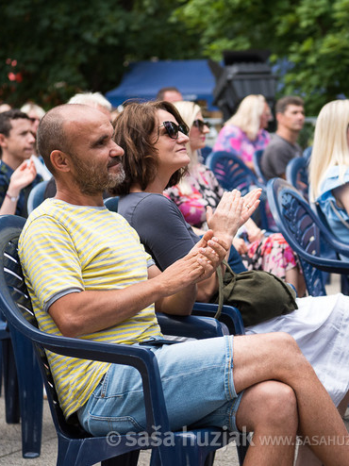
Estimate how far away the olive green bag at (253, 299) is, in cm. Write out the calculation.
Edges: (210, 300), (295, 300)
True span ~ 34.4 cm
Span in pixels = 295 - 210 = 85 px
Focal length ~ 1650 px
Depth = focal length * true span / span in pixels = 1650 * 34.4 / 85 = 667.8 cm
